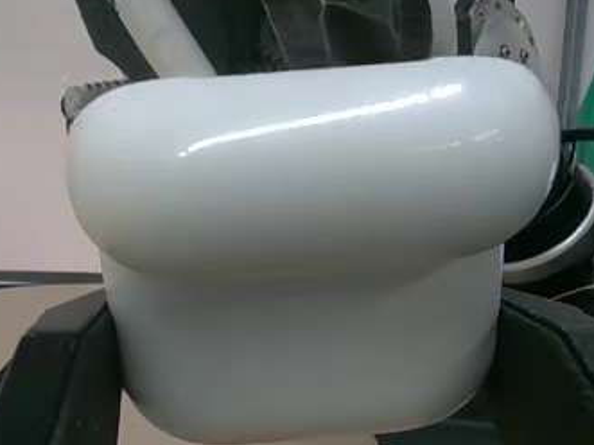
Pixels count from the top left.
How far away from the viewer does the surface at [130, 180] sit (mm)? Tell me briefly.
About 71 mm from the camera.

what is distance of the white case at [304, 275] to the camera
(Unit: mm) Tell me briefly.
That's 82 mm.

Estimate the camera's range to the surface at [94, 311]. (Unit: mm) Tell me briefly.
Maybe 88 mm.

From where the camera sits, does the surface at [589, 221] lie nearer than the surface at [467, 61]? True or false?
False

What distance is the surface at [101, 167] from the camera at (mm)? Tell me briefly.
Maybe 72 mm.

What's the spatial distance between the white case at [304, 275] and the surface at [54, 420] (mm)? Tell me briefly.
Roughly 32 mm in a straight line.

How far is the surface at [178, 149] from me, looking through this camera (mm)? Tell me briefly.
Its depth is about 72 mm.

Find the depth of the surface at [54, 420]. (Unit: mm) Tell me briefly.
Looks like 65 mm.

